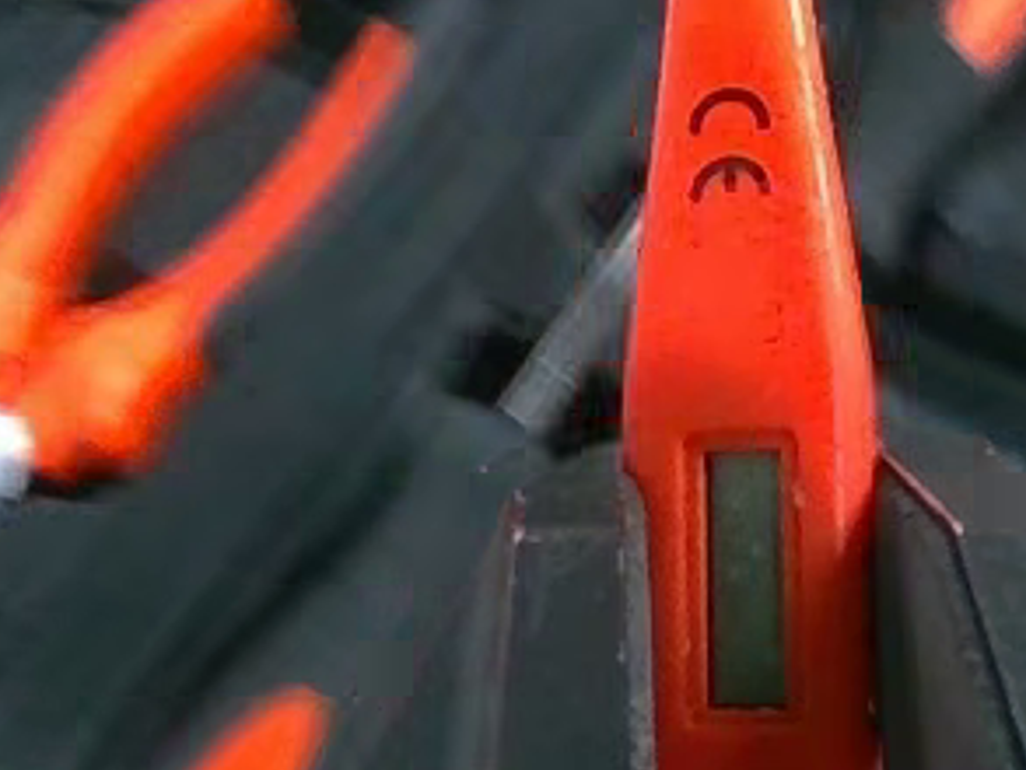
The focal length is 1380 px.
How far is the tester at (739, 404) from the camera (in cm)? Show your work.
Physical span ≈ 1.6 cm
Endpoints: (623, 407), (872, 402)
Span in the image = √((872 − 623)² + (407 − 402)²) = 249 px
Distance = focal length × physical span / span in the image = 1380 × 1.6 / 249 = 8.9 cm
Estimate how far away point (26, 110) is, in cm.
20.8
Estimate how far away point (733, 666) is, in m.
0.084
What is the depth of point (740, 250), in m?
0.087
